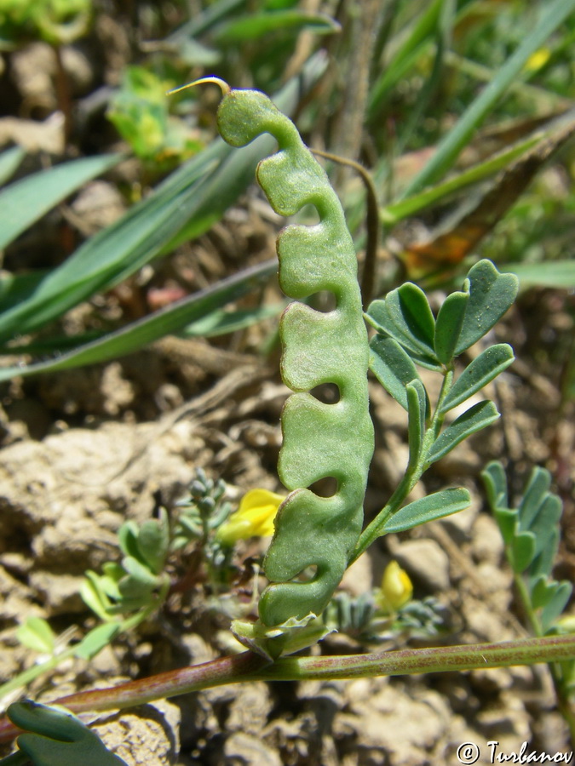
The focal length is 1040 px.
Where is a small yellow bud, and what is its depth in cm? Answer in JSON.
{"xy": [251, 517], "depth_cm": 7.2}
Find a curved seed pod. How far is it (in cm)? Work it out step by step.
Position in the image: (312, 367)
Edge pixels: (261, 94), (324, 605)
Apparent span = √((324 − 261)² + (605 − 94)²) = 515 px
Physical span ≈ 3.0 cm
Depth = focal length × physical span ÷ apparent span = 1040 × 3.0 ÷ 515 = 6.1 cm
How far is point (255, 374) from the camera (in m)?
0.093
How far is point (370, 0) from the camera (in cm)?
10.1
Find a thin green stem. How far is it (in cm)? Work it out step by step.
Position in the image: (407, 477)
Edge pixels: (351, 563), (451, 368)
Apparent span = √((451 − 351)² + (563 − 368)²) = 219 px
Physical span ≈ 1.3 cm
Depth = focal length × physical span ÷ apparent span = 1040 × 1.3 ÷ 219 = 6.2 cm
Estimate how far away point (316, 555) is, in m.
0.060
